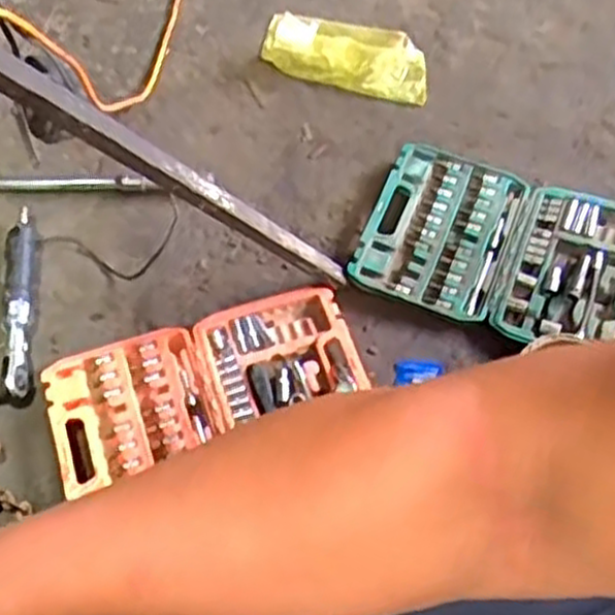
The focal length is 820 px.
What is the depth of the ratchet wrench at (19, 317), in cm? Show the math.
Edges: (23, 206), (18, 404)
True size across the view ≈ 26.5 cm
Apparent size = √((23 − 18)² + (404 − 206)²) = 198 px
Distance from the camera = focal length × true size ÷ apparent size = 820 × 26.5 ÷ 198 = 109.7 cm
